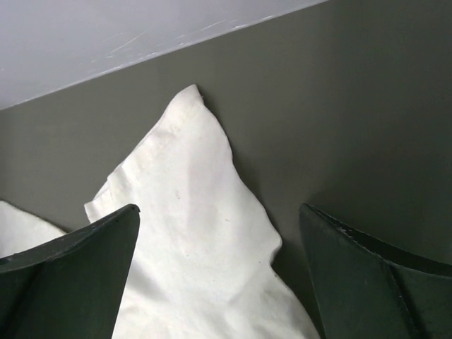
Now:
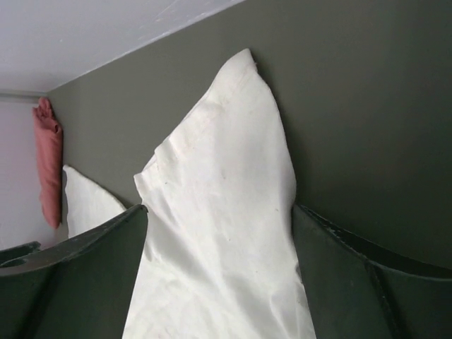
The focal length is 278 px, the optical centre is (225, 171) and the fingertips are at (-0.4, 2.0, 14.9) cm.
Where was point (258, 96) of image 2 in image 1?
[206, 124]
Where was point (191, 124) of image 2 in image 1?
[144, 151]
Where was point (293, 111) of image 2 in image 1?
[237, 137]
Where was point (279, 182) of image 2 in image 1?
[230, 197]
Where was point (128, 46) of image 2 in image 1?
[77, 77]
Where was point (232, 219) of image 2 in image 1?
[188, 235]
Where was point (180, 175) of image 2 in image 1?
[134, 200]
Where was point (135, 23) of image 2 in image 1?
[87, 58]
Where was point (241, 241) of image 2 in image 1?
[198, 255]
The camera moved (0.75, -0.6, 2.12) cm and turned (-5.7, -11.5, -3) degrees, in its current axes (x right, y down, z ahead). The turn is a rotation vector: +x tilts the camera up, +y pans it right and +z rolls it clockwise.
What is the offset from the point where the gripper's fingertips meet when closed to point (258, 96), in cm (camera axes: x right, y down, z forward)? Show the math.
Same point in image 1: (206, 124)
Lens distortion: small
Corrected for the turn = (206, 124) rotated by (5.7, 11.5, 3) degrees = (266, 95)
Shift in x = 266 - 258 = 8 px, too small to triangulate
Estimated depth: about 16.1 cm
Right of the camera = (x - centre x) * depth / focal length = (258 - 225) * 16.1 / 278 = 1.9 cm
Down from the camera = (y - centre y) * depth / focal length = (96 - 171) * 16.1 / 278 = -4.3 cm
Offset = (right, down, depth) - fingertips = (1.9, -4.3, 16.1) - (-0.4, 2.0, 14.9) = (2.3, -6.3, 1.2) cm
Would the fingertips close on that exact spot? no
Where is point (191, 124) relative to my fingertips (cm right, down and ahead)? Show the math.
Same point in image 1: (144, 151)
Lens distortion: small
Corrected for the turn = (144, 151) rotated by (5.7, 11.5, 3) degrees = (203, 121)
Shift in x = 203 - 191 = 12 px
Pixels from centre = 203 - 225 = -22 px
Depth = (focal length * move right - pixels from centre * move ahead) / shift = (278 * 0.75 - (-22) * 2.12) / 12 = (208.5 - (-46.64)) / 12 = 255.14 / 12 = 21.3 cm
Right of the camera = (x - centre x) * depth / focal length = (191 - 225) * 21.3 / 278 = -2.6 cm
Down from the camera = (y - centre y) * depth / focal length = (124 - 171) * 21.3 / 278 = -3.6 cm
Offset = (right, down, depth) - fingertips = (-2.6, -3.6, 21.3) - (-0.4, 2.0, 14.9) = (-2.2, -5.6, 6.4) cm
Would the fingertips close on that exact spot? no
